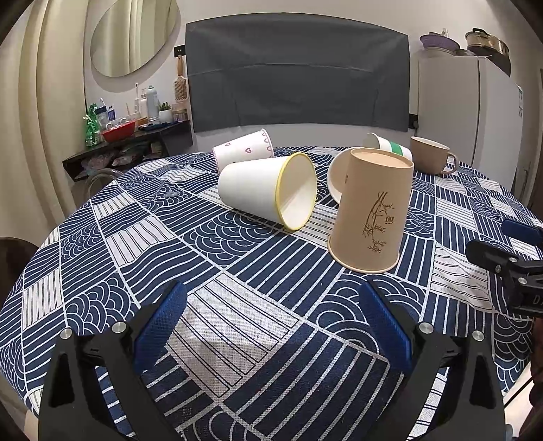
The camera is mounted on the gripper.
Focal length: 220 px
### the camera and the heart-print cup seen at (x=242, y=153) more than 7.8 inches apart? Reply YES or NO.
YES

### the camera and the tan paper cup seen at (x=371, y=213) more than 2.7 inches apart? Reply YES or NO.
YES

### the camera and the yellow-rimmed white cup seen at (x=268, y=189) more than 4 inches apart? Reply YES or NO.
YES

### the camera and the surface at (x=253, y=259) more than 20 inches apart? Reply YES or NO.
NO

